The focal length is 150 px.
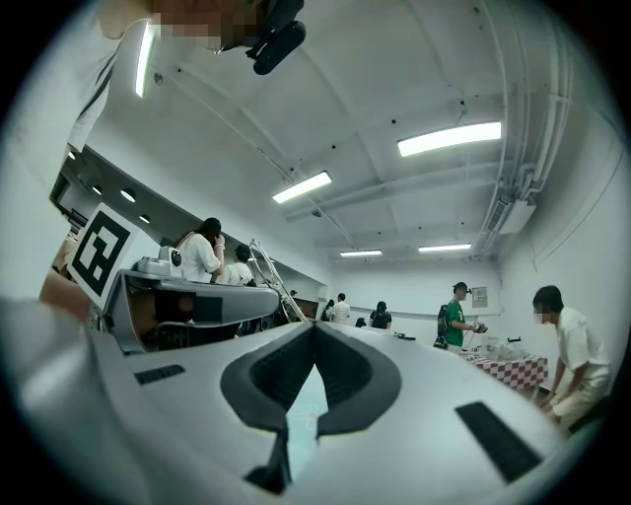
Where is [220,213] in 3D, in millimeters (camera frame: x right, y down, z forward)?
(-2177, -848, 3110)

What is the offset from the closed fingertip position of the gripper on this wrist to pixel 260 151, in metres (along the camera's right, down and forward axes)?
(-0.831, -1.615, 1.941)

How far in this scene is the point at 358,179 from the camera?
9.544 ft

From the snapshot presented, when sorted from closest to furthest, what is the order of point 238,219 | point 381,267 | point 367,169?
point 367,169 → point 238,219 → point 381,267

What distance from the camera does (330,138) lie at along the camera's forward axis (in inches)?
90.47

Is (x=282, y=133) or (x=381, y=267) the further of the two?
(x=381, y=267)

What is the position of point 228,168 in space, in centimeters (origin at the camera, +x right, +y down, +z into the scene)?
(-204.9, -196.2, 304.1)

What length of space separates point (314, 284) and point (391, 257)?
318.4 centimetres

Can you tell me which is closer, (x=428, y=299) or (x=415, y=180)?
(x=415, y=180)

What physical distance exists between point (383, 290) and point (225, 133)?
598.6cm

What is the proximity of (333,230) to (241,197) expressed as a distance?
110.83 inches

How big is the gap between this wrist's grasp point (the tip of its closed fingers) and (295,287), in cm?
601.6

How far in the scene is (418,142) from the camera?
1187 mm

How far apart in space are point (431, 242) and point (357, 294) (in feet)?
9.769

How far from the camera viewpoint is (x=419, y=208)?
284.9cm

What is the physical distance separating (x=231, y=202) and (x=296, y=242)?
7.698 feet

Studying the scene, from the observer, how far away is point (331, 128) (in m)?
2.127

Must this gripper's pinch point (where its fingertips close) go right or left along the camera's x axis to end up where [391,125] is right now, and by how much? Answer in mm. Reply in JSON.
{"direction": "right", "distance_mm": 1201}

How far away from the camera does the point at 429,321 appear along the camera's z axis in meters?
3.246

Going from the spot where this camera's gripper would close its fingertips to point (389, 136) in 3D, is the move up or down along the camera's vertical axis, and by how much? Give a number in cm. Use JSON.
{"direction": "up", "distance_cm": 186.4}

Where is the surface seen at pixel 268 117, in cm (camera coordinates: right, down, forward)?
(-81.9, -240.7, 213.6)

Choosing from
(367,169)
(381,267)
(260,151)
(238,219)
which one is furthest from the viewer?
(381,267)

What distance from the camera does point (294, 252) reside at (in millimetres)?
4873

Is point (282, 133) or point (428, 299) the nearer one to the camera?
point (282, 133)

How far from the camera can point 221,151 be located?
2817 millimetres

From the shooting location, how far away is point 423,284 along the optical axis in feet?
12.284

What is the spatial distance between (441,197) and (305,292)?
17.600ft
